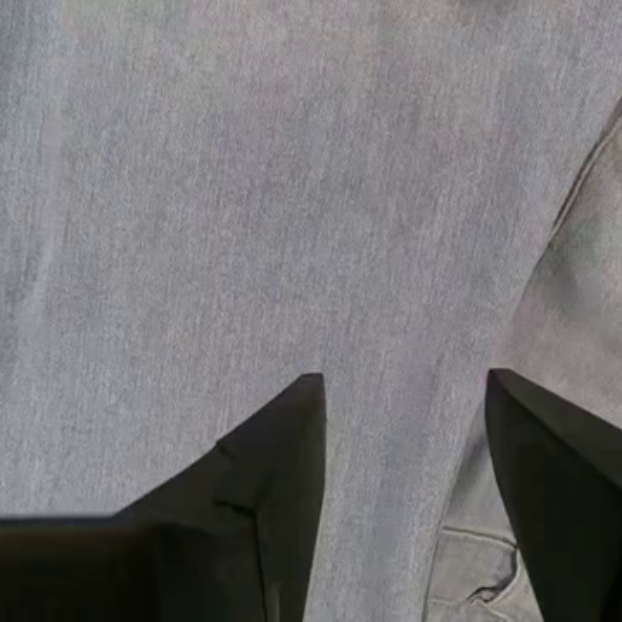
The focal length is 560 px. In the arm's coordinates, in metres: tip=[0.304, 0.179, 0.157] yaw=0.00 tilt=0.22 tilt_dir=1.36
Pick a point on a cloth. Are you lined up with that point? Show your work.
Cloth: pixel (244, 190)
Going straight down, the gripper lands at: (366, 318)
Error right in the picture ≈ -0.048 m
Error up in the picture ≈ 0.050 m
Picture right, in the arm's axes = (cos(yaw), sin(yaw)) = (cos(0.00), sin(0.00)) = (1.000, 0.000)
Picture up, in the arm's axes = (-sin(yaw), cos(yaw)) = (0.000, 1.000)
Move = error right * picture right + error up * picture up = -0.048 * (1.000, 0.000) + 0.050 * (0.000, 1.000) = (-0.048, 0.050) m
New position = tip + move = (0.304, 0.179) + (-0.048, 0.050) = (0.256, 0.229) m
Distance to move = sqrt((-0.048)^2 + 0.050^2) = 0.069 m
Lined up (within 0.02 m)? 0.069 >= 0.02, so no
